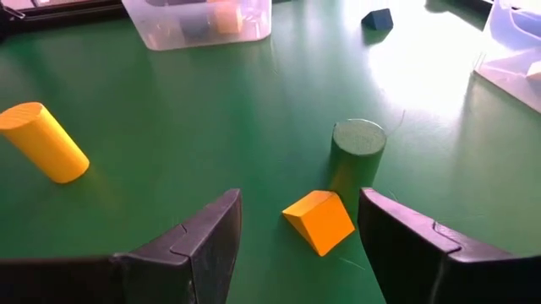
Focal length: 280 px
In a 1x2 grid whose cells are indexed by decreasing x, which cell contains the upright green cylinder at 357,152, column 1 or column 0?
column 0

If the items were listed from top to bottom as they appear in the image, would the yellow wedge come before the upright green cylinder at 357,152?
no

